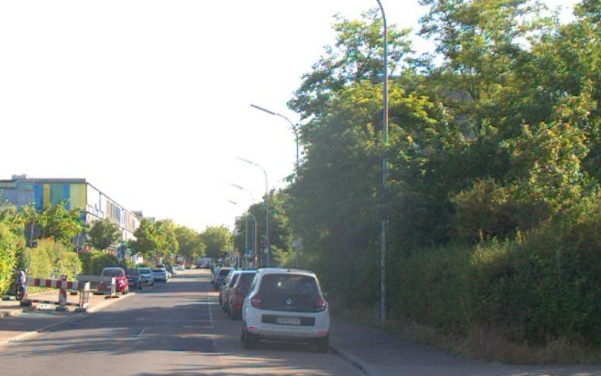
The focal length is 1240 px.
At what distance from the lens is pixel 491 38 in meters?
46.7

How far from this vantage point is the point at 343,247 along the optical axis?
1731 inches

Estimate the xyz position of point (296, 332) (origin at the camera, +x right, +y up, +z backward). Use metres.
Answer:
(-0.08, -2.66, -24.01)

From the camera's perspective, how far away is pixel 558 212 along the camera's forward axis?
2127 cm

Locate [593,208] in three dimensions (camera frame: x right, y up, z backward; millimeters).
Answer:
(4813, -343, -21271)

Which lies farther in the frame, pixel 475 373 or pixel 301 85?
pixel 301 85

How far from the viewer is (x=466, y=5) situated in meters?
48.1

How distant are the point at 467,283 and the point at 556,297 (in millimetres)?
1982

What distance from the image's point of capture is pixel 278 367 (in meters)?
20.2

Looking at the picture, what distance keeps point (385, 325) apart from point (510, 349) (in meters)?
10.3

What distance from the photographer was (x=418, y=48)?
1840 inches

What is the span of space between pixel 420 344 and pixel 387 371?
212 inches

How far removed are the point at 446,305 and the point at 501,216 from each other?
2.80 m

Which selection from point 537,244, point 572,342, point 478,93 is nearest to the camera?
point 572,342

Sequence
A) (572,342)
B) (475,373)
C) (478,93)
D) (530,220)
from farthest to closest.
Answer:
(478,93) > (530,220) > (572,342) > (475,373)

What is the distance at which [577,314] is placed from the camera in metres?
20.3

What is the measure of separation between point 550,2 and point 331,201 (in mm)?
13567

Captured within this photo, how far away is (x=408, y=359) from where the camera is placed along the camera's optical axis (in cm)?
2199

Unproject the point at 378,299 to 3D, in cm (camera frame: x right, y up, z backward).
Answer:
(207, -285, -3345)

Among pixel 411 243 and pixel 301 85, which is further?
pixel 301 85

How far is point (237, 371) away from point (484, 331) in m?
4.49

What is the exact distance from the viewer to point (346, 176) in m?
43.0
